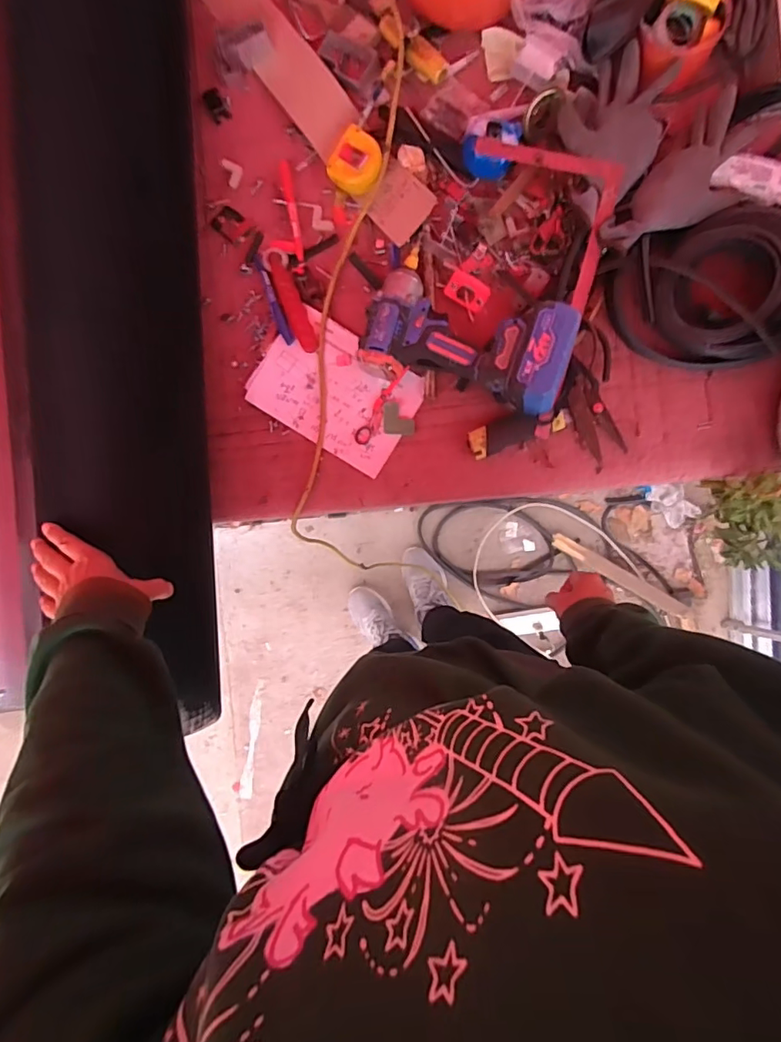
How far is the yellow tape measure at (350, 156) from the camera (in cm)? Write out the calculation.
Edge pixels: (372, 136), (338, 189)
Real span parallel to the image plane ~ 8.1 cm
Apparent span = sqrt((372 - 338)**2 + (189 - 136)**2) = 63 px
Focal length ~ 530 px
Depth = focal length * real span / apparent span = 530 * 8.1 / 63 = 68.1 cm
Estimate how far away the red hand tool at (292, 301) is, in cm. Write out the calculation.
Edge pixels: (270, 248), (313, 353)
Real span parallel to the image plane ~ 15.0 cm
Apparent span = sqrt((313 - 270)**2 + (353 - 248)**2) = 113 px
Depth = focal length * real span / apparent span = 530 * 15.0 / 113 = 70.4 cm
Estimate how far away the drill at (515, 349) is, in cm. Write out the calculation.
Edge pixels: (369, 308), (569, 369)
Real span parallel to the image plane ~ 25.3 cm
Apparent span = sqrt((569 - 369)**2 + (369 - 308)**2) = 209 px
Depth = focal length * real span / apparent span = 530 * 25.3 / 209 = 64.2 cm
